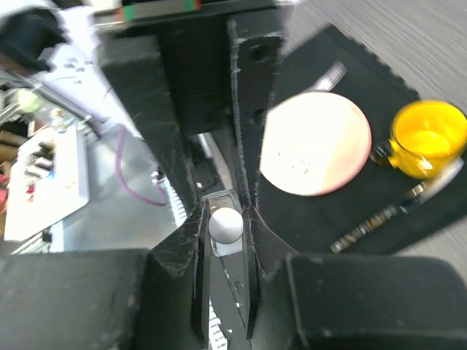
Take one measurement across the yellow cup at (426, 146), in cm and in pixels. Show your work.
Actual size ~ 11.6 cm
Edges: (424, 179), (431, 101)
Size in pixels = sqrt((431 - 424)**2 + (179 - 101)**2) = 78 px
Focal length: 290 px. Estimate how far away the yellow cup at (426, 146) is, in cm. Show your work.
Depth = focal length * actual size / size in pixels = 290 * 11.6 / 78 = 43.1 cm
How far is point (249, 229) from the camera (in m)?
0.105
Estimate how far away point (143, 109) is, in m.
0.117
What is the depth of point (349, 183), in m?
0.479
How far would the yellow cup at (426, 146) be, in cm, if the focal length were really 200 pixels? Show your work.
Depth = focal length * actual size / size in pixels = 200 * 11.6 / 78 = 29.7 cm
